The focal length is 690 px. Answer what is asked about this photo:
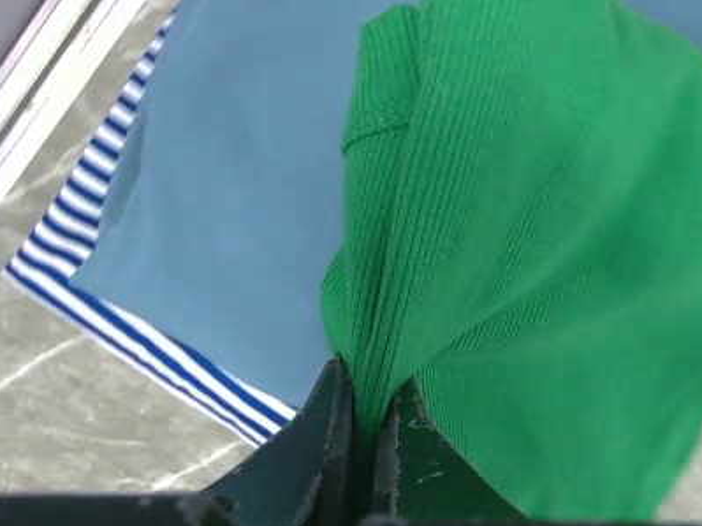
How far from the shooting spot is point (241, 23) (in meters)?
0.264

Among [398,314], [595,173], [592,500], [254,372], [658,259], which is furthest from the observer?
[254,372]

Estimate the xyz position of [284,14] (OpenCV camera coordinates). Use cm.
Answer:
(-2.4, -9.2, 26.4)

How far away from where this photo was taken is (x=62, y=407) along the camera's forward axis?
1.080 ft

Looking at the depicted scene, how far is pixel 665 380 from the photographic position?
255 millimetres

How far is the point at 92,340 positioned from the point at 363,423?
24.5 cm

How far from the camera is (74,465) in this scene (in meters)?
0.335

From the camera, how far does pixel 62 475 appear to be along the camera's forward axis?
1.104 feet

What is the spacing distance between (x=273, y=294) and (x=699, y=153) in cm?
16.2

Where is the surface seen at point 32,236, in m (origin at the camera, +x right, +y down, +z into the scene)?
(-0.130, -0.010, 0.294)

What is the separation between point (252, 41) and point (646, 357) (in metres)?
0.189

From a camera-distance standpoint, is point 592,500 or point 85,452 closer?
point 592,500

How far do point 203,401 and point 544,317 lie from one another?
0.499 feet

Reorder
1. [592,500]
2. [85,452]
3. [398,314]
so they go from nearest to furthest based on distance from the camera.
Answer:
[398,314]
[592,500]
[85,452]

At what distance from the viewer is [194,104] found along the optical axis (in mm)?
268

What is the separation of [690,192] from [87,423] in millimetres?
279

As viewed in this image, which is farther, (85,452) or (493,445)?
(85,452)

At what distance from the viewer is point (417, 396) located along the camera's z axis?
0.397 feet

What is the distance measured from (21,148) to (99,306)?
0.081 m

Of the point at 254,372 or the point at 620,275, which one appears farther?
the point at 254,372

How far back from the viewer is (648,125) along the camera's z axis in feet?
0.716

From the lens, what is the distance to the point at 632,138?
215 millimetres

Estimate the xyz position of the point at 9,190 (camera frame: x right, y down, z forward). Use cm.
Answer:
(-14.9, -3.1, 31.4)
